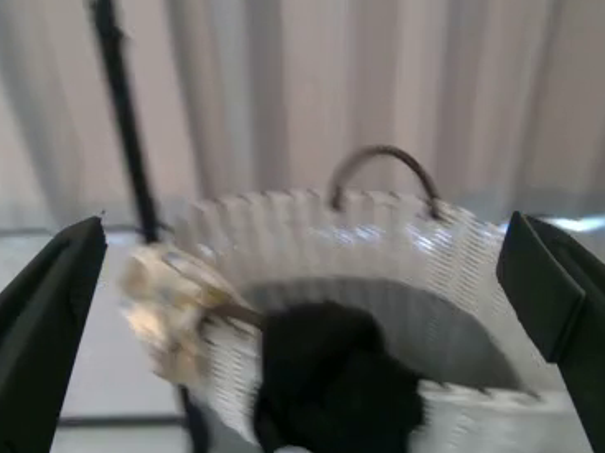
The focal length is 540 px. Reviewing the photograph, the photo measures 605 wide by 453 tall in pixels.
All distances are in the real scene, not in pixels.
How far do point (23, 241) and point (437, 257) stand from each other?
124.4 cm

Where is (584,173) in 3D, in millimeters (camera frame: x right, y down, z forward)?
(725, -135, 1432)

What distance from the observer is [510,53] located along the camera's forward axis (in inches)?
49.45

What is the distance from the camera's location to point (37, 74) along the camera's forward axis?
4.270 feet

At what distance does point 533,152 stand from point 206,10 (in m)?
0.875

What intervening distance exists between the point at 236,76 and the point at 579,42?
0.776 meters

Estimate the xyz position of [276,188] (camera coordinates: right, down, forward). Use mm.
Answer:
(-74, -100, 1448)

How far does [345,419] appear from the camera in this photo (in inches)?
17.15

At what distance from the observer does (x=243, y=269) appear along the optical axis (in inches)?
32.31

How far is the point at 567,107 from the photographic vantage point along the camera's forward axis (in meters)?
1.333

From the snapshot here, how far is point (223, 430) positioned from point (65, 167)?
1070 millimetres

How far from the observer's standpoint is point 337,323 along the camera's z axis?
0.449m

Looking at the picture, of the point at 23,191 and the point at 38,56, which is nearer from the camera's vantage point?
the point at 38,56

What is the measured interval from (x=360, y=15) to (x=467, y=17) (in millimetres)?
233

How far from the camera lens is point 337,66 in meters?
1.283

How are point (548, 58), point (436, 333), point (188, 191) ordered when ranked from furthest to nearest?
point (188, 191)
point (548, 58)
point (436, 333)

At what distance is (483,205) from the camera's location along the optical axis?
1478 mm

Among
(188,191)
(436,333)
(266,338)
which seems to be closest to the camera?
(266,338)

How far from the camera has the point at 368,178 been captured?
1448 millimetres

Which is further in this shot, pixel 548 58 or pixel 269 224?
pixel 548 58

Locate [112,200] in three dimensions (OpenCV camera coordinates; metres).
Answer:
(-0.552, -0.076, 1.519)

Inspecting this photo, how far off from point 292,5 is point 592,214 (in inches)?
38.39

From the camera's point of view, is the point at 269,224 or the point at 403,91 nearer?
the point at 269,224
